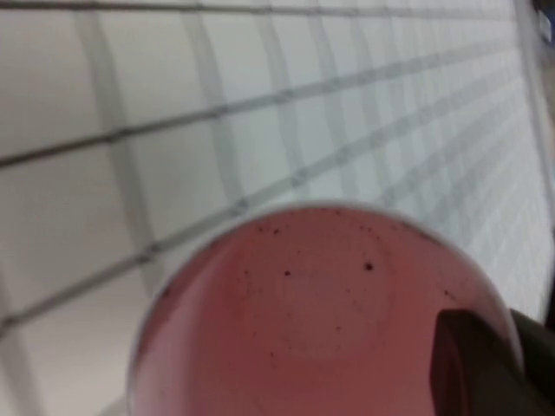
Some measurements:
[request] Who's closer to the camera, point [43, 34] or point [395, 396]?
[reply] point [395, 396]
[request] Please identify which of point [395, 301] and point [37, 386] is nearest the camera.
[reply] point [395, 301]
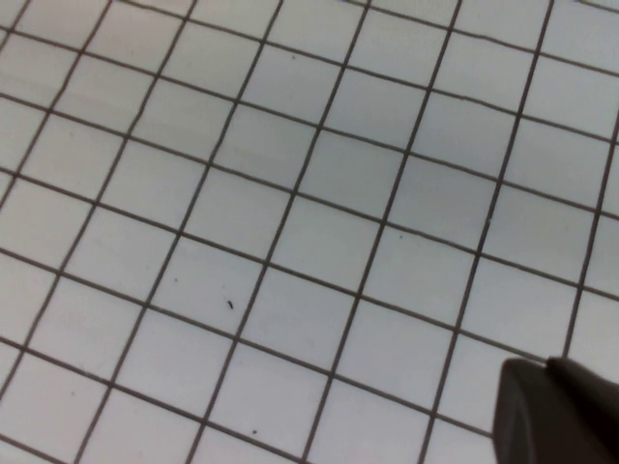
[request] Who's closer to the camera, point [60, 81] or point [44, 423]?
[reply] point [44, 423]
